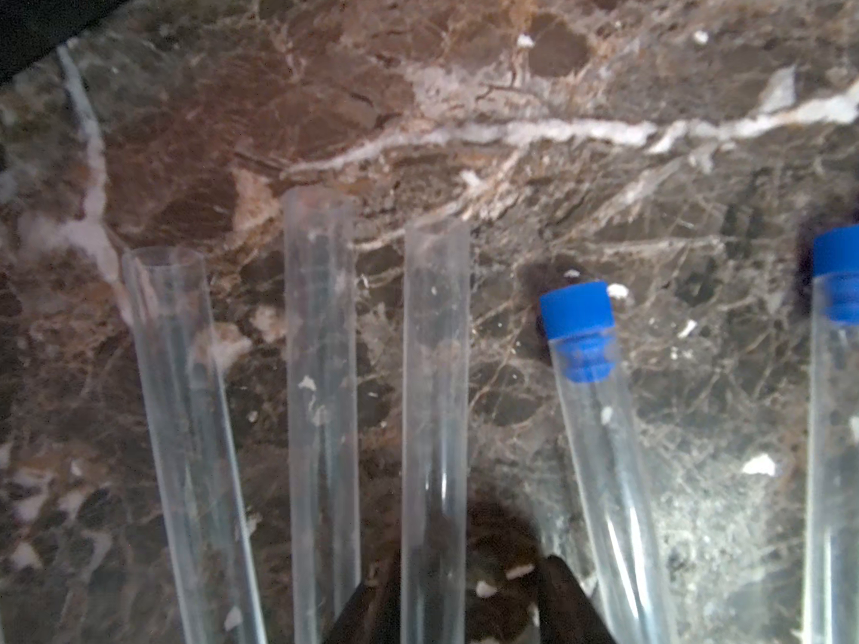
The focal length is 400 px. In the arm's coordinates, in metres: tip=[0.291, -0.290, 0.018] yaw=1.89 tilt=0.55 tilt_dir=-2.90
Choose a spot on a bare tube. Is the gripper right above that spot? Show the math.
Bare tube: pixel (317, 210)
Spot straight below the gripper: (460, 569)
Gap right in the image ≈ -0.036 m
Gap up in the image ≈ 0.082 m
Image right, in the arm's axes = (cos(yaw), sin(yaw)) = (cos(1.89), sin(1.89)) = (-0.314, 0.949)
Image up, in the arm's axes = (-sin(yaw), cos(yaw)) = (-0.949, -0.314)
Move = gap right × image right + gap up × image up = -0.036 × (-0.314, 0.949) + 0.082 × (-0.949, -0.314) = (-0.067, -0.060) m
Target = tip + move = (0.291, -0.290) + (-0.067, -0.060) = (0.224, -0.350) m
Distance to move = √((-0.067)² + (-0.060)²) = 0.090 m
Lined up (within 0.02 m)? 0.090 ≥ 0.02, so no
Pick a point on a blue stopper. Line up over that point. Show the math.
Blue stopper: pixel (575, 307)
Spot straight below the gripper: (460, 569)
Gap right in the image ≈ 0.025 m
Gap up in the image ≈ 0.058 m
Image right, in the arm's axes = (cos(yaw), sin(yaw)) = (cos(1.89), sin(1.89)) = (-0.314, 0.949)
Image up, in the arm's axes = (-sin(yaw), cos(yaw)) = (-0.949, -0.314)
Move = gap right × image right + gap up × image up = 0.025 × (-0.314, 0.949) + 0.058 × (-0.949, -0.314) = (-0.063, 0.006) m
Target = tip + move = (0.291, -0.290) + (-0.063, 0.006) = (0.228, -0.284) m
Distance to move = √((-0.063)² + 0.006²) = 0.063 m
Lined up before moving (within 0.02 m)? 0.063 ≥ 0.02, so no
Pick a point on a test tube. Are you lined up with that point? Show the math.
Test tube: pixel (635, 603)
Spot straight below the gripper: (460, 569)
Gap right in the image ≈ 0.042 m
Gap up in the image ≈ -0.009 m
Image right, in the arm's axes = (cos(yaw), sin(yaw)) = (cos(1.89), sin(1.89)) = (-0.314, 0.949)
Image up, in the arm's axes = (-sin(yaw), cos(yaw)) = (-0.949, -0.314)
Move = gap right × image right + gap up × image up = 0.042 × (-0.314, 0.949) + (-0.009) × (-0.949, -0.314) = (-0.005, 0.043) m
Target = tip + move = (0.291, -0.290) + (-0.005, 0.043) = (0.286, -0.247) m
Distance to move = √((-0.005)² + 0.043²) = 0.043 m
Lined up (within 0.02 m)? 0.043 ≥ 0.02, so no
